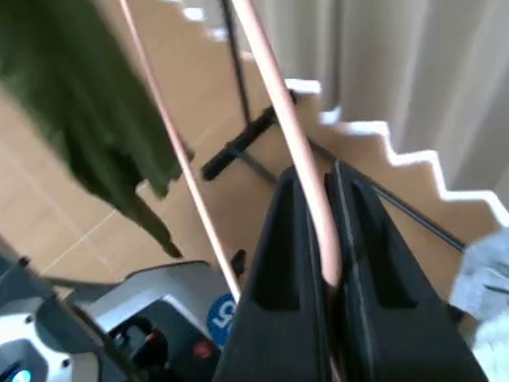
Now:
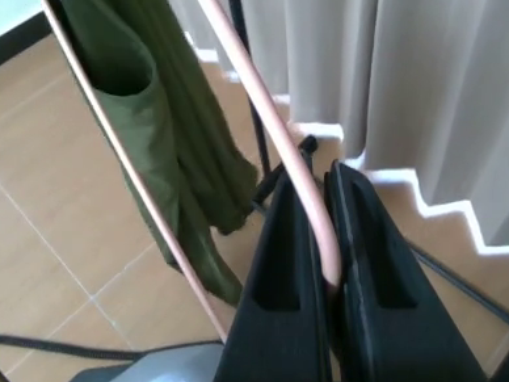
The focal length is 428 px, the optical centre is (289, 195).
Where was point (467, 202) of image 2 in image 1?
[432, 152]
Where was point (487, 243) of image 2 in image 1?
[448, 188]
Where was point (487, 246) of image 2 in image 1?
[448, 191]
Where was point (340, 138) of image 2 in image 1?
[317, 93]
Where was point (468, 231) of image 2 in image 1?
[433, 178]
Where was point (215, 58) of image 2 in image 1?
[200, 17]
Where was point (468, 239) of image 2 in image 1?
[433, 185]
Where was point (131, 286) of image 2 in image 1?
[120, 228]
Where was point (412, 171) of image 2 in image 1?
[384, 124]
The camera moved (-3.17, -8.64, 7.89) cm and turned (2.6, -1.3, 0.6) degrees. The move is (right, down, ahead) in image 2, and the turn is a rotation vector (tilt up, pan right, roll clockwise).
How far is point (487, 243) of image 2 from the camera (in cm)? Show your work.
Match in image 1: (448, 188)
Lens distortion: small
Without the rotation = (448, 188) rotated by (-2.6, 1.3, -0.6) degrees = (459, 206)
Disparity in y = 206 - 243 = -37 px
Pixels from centre = 206 - 195 = 11 px
Depth = (focal length · move down - pixels from centre · move ahead) / disparity = (428 · (-8.64) - 11 · 7.89) / (-37) = (-3697.92 - 86.79) / (-37) = -3784.71 / (-37) = 102.3 cm
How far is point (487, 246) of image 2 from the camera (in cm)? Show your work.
Match in image 1: (448, 191)
Lens distortion: small
Without the rotation = (448, 191) rotated by (-2.6, 1.3, -0.6) degrees = (459, 209)
Disparity in y = 209 - 246 = -37 px
Pixels from centre = 209 - 195 = 14 px
Depth = (focal length · move down - pixels from centre · move ahead) / disparity = (428 · (-8.64) - 14 · 7.89) / (-37) = (-3697.92 - 110.46) / (-37) = -3808.38 / (-37) = 102.9 cm
